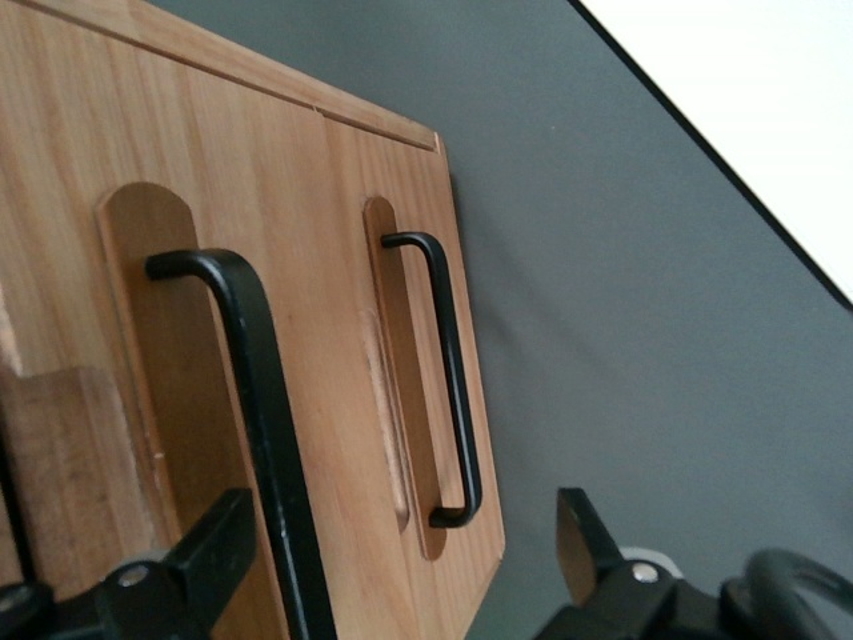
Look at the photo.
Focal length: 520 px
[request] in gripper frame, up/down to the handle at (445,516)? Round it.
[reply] Down: 8 cm
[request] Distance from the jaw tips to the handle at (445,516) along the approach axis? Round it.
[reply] 13 cm
